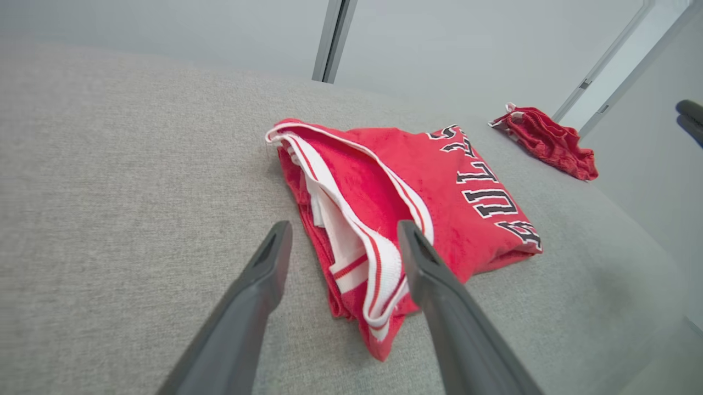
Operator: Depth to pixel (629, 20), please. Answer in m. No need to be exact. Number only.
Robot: 0.87
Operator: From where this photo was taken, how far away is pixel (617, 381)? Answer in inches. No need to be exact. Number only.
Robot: 8
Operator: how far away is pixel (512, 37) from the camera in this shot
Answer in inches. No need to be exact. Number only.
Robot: 31
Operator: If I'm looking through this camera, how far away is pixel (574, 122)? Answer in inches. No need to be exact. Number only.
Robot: 42
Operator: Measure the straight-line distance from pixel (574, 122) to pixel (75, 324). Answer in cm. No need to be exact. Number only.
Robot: 144
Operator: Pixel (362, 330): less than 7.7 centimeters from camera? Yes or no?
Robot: No.
